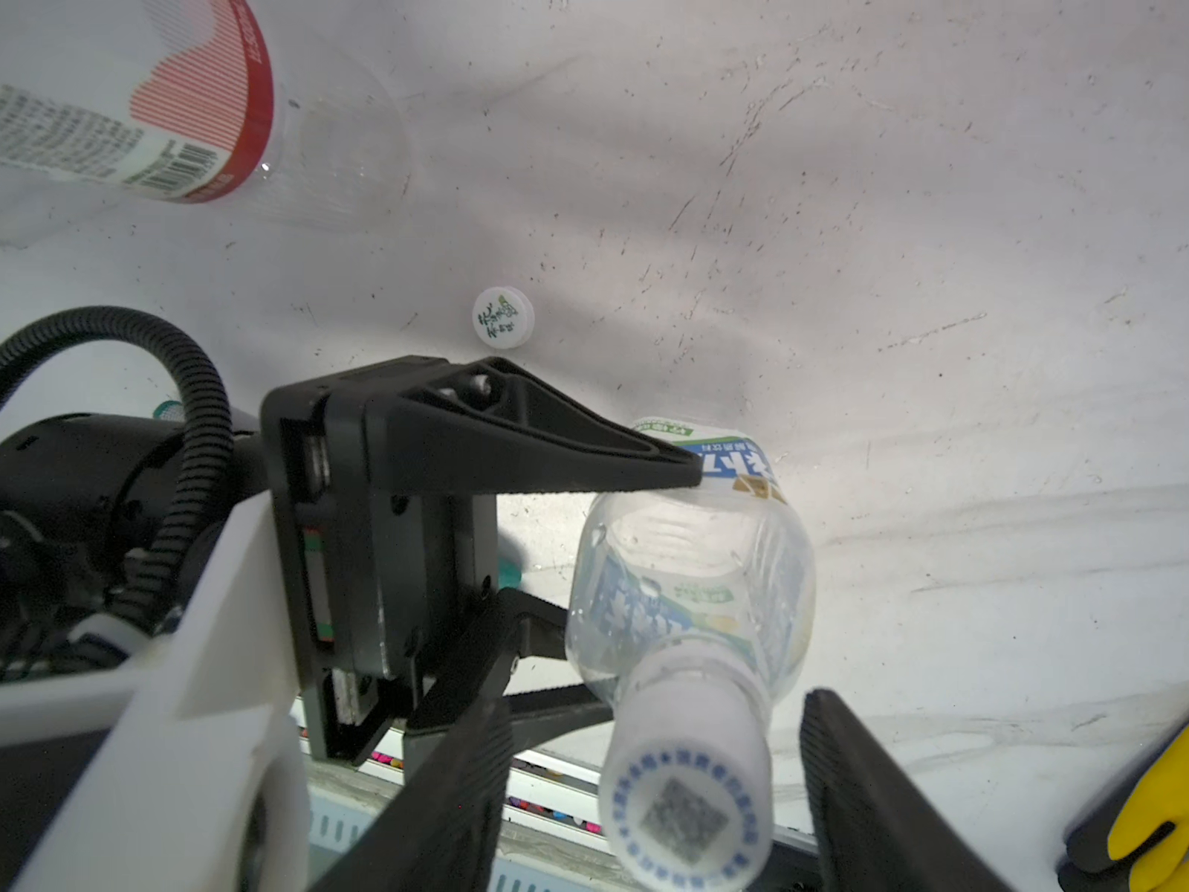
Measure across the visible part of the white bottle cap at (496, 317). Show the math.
Physical size ≈ 3.2 cm
Edges: (472, 317), (534, 317)
Apparent size = 534 - 472 = 62 px
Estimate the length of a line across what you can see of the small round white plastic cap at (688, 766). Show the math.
Physical size ≈ 2.8 cm
Edges: (604, 766), (770, 766)
Apparent size = 770 - 604 = 166 px
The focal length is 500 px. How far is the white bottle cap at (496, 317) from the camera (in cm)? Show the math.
Depth = focal length × physical size / apparent size = 500 × 3.2 / 62 = 25.8 cm
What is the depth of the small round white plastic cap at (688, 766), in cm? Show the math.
Depth = focal length × physical size / apparent size = 500 × 2.8 / 166 = 8.4 cm
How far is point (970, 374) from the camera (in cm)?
26.2
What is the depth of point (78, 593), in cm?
13.1
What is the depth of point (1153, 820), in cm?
29.7
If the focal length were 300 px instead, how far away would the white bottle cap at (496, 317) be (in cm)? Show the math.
Depth = focal length × physical size / apparent size = 300 × 3.2 / 62 = 15.5 cm
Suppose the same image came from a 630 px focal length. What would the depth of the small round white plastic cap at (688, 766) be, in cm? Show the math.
Depth = focal length × physical size / apparent size = 630 × 2.8 / 166 = 10.6 cm
